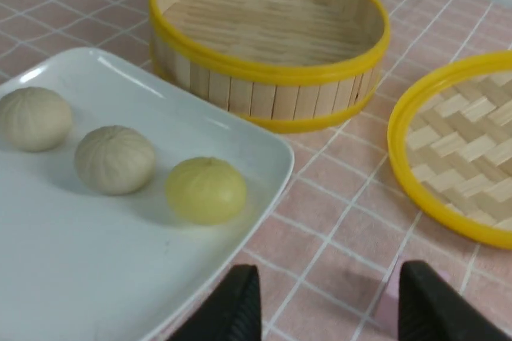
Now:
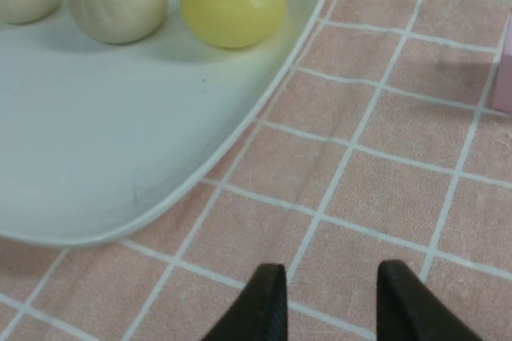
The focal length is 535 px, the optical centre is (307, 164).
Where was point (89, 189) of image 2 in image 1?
[58, 320]
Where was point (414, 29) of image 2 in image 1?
[333, 238]
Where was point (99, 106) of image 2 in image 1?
[80, 245]
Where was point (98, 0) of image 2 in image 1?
[103, 164]
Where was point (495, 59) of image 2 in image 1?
[384, 279]
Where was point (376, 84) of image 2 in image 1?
[297, 277]
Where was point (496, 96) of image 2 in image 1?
[378, 311]
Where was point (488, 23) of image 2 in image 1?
[386, 247]
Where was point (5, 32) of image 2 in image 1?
[11, 156]
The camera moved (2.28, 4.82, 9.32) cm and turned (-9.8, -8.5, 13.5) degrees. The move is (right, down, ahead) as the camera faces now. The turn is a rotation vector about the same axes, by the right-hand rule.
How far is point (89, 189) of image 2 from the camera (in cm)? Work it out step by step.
In image 1: (58, 320)
Lens distortion: small
Corrected for the turn = (58, 320) rotated by (9.8, 8.5, -13.5) degrees = (185, 260)
Disparity in x = 185 - 89 = 96 px
Pixels from centre = 185 - 307 = -122 px
Depth = (focal length · move right - pixels from centre · move ahead) / disparity = (535 · 2.28 - (-122) · 9.32) / 96 = (1219.8 - (-1137.04)) / 96 = 2356.84 / 96 = 24.6 cm
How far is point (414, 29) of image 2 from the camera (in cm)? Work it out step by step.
In image 1: (333, 238)
Lens distortion: small
Corrected for the turn = (333, 238) rotated by (9.8, 8.5, -13.5) degrees = (419, 130)
Disparity in y = 130 - 29 = 101 px
Pixels from centre = 130 - 164 = -34 px
Depth = (focal length · move down - pixels from centre · move ahead) / disparity = (535 · 4.82 - (-34) · 9.32) / 101 = (2578.7 - (-316.88)) / 101 = 2895.58 / 101 = 28.7 cm
